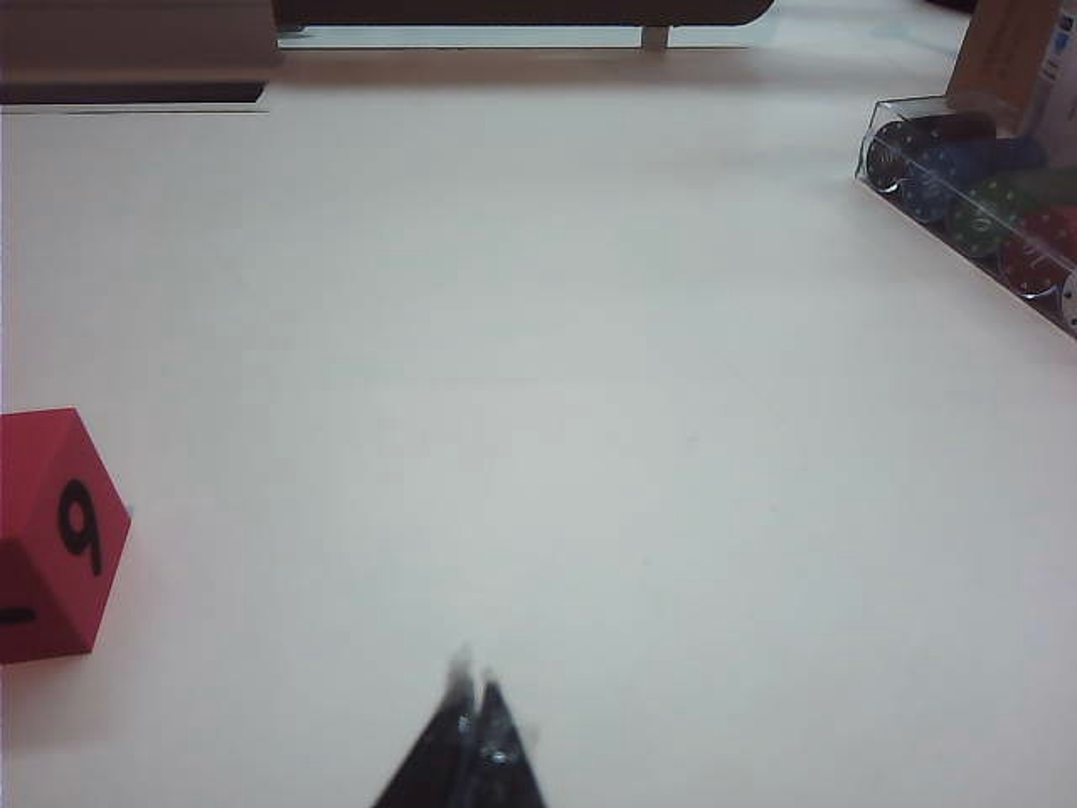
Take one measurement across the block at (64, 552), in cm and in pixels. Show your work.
Actual size ≈ 7.0 cm
Opposite edges: (64, 409), (64, 653)
Size in pixels = 653 − 409 = 244 px
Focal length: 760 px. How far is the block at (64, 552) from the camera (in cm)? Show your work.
Distance from the camera = focal length × actual size / size in pixels = 760 × 7.0 / 244 = 21.8 cm
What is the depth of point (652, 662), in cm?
22.4
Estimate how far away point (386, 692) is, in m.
0.215
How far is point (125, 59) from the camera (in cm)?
63.5
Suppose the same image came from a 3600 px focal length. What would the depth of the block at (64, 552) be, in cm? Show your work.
Distance from the camera = focal length × actual size / size in pixels = 3600 × 7.0 / 244 = 103.3 cm
